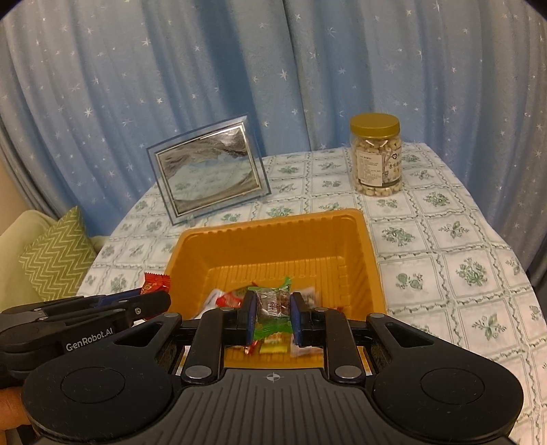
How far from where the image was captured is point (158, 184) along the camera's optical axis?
1.555ft

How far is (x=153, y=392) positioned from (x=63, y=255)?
3.399 ft

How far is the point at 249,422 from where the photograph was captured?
0.04m

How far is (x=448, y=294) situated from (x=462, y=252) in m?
0.08

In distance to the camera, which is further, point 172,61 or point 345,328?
point 172,61

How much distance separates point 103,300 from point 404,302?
1.074 feet

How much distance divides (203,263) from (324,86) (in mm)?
524

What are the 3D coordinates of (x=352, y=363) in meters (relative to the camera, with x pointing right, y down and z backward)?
(0.021, 0.034, -0.060)

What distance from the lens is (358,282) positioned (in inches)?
11.22

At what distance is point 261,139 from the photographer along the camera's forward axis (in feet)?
2.19

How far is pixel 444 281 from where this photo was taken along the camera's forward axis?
0.933 ft

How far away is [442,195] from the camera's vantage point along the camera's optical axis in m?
0.40

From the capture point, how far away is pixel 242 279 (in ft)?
1.22

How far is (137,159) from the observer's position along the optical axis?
0.78 meters

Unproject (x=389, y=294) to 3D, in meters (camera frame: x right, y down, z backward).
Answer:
(0.149, 0.074, -0.299)

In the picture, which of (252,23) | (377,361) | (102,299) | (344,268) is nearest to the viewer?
(377,361)

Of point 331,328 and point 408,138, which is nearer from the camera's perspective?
point 331,328

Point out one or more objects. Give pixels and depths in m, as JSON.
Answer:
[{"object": "red packet", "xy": [156, 282], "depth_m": 0.202}, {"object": "green zigzag cushion", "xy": [56, 257], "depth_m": 0.718}]
